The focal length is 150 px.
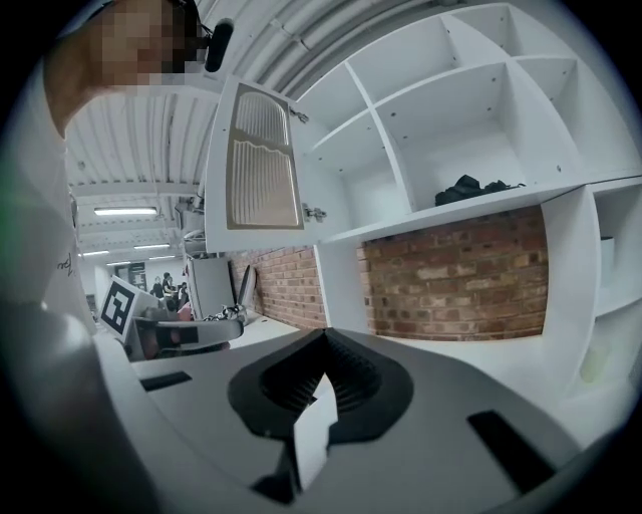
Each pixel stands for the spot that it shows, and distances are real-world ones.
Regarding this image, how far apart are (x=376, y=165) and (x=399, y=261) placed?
408 mm

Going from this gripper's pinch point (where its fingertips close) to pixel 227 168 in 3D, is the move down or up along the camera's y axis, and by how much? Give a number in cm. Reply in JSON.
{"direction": "up", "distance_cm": 26.1}

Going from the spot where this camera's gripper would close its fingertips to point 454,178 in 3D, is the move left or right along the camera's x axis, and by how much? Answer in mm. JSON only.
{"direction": "right", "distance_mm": 435}

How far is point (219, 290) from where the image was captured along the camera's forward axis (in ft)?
6.353

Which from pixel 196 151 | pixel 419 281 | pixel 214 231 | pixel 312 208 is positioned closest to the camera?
pixel 214 231

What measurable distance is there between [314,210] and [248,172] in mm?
230

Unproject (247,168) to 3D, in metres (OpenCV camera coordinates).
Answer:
(-0.196, -0.224, 0.343)

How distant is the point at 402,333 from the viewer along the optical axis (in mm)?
600

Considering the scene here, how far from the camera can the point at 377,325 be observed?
68.5 cm

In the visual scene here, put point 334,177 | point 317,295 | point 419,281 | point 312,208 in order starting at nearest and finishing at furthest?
point 312,208 → point 419,281 → point 334,177 → point 317,295

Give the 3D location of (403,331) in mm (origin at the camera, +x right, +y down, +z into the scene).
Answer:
(370, 356, 598)

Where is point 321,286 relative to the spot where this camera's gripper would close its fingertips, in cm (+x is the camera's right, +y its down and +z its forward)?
(0.4, 5.3, 37.4)

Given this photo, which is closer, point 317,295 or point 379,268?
point 379,268

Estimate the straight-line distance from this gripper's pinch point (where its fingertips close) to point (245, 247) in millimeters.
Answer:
278

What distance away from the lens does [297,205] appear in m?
0.440

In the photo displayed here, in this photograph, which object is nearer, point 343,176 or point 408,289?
point 408,289

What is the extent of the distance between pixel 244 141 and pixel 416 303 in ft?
2.740

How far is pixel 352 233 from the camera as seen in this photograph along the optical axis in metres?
0.391

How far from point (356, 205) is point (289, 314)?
0.996 metres

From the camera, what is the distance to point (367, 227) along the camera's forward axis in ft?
1.163

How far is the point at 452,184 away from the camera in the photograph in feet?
1.226

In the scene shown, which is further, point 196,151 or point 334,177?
point 196,151

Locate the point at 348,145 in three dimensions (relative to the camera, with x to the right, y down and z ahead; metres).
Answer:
(0.090, -0.371, 0.450)

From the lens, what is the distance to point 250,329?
1.163 meters

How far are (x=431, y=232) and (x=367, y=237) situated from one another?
0.860 ft

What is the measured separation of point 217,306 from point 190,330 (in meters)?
2.312

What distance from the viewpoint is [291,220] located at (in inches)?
16.47
